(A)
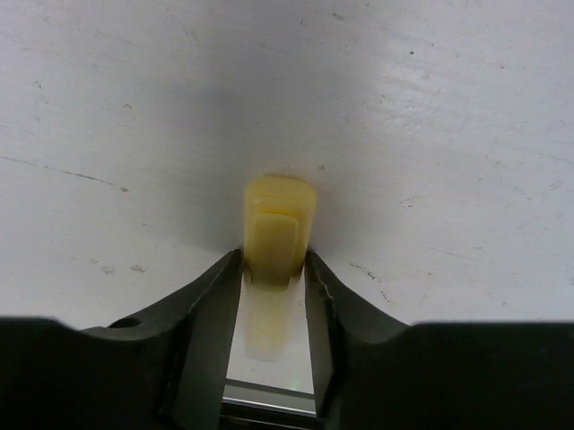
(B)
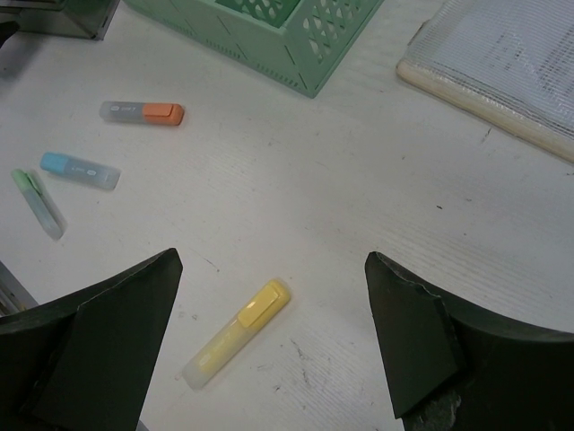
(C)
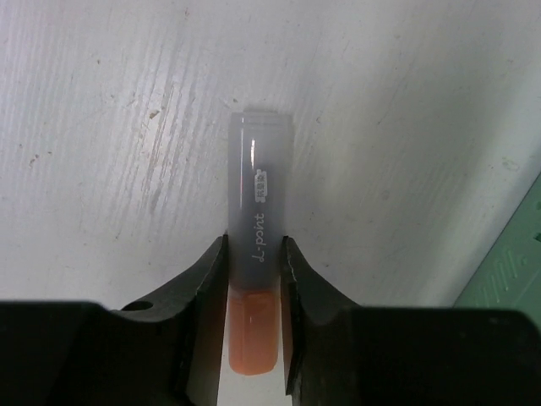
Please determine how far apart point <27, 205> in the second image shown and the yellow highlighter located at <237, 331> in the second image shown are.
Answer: The segment joining point <27, 205> in the second image shown and the yellow highlighter located at <237, 331> in the second image shown has a length of 34.7 cm.
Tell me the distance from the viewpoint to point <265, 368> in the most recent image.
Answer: The camera is separated from point <265, 368> in the most recent image by 15.3 cm.
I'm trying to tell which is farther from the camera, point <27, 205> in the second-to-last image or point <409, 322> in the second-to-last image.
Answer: Seen from the camera, of point <27, 205> in the second-to-last image and point <409, 322> in the second-to-last image the further one is point <27, 205> in the second-to-last image.
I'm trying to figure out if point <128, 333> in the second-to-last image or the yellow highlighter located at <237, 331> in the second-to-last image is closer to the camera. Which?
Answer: Of point <128, 333> in the second-to-last image and the yellow highlighter located at <237, 331> in the second-to-last image, the camera is closer to point <128, 333> in the second-to-last image.
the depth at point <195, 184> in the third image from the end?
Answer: Along the camera's viewing axis, point <195, 184> in the third image from the end is 12.5 cm out.
